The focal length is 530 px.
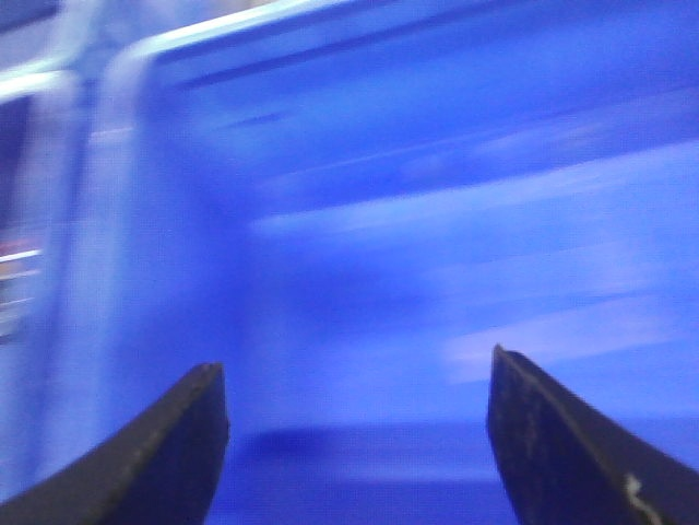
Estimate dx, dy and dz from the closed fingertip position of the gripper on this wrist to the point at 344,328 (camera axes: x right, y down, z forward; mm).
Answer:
(-8, 26, 281)

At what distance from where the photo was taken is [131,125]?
317mm

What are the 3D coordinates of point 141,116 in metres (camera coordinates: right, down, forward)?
(-0.127, -0.080, 0.321)

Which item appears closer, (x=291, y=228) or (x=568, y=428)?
(x=568, y=428)

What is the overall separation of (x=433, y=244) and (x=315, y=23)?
0.17 m

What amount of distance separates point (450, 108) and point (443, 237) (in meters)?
0.09

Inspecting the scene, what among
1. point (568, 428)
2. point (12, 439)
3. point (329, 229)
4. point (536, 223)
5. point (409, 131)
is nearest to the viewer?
point (568, 428)

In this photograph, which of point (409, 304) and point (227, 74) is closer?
point (227, 74)

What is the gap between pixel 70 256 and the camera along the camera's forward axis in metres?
0.32

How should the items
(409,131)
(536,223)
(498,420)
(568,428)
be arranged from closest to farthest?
(568,428)
(498,420)
(536,223)
(409,131)

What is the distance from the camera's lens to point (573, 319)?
13.51 inches

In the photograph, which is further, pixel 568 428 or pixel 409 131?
pixel 409 131

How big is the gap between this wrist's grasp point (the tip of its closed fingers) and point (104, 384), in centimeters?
19.3

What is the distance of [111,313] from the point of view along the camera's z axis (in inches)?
10.82

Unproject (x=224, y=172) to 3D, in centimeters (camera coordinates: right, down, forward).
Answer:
(-9.2, -5.6, 37.9)

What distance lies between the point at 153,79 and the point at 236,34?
0.06m

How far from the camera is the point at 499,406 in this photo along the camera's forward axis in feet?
0.36

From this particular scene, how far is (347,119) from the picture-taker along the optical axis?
1.279 feet

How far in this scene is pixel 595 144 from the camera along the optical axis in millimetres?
369

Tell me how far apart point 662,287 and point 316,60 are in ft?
0.84

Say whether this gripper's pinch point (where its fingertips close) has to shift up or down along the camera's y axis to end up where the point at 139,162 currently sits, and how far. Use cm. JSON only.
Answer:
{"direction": "up", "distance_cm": 8.3}

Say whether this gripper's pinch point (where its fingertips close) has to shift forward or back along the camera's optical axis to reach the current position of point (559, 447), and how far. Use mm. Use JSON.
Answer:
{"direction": "back", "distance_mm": 34}

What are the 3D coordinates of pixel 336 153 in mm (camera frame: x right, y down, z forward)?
(-14, -78, 430)

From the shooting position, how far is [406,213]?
409mm

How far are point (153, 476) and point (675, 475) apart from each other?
7.2cm

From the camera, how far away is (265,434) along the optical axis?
0.37m

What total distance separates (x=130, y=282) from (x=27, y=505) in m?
0.23
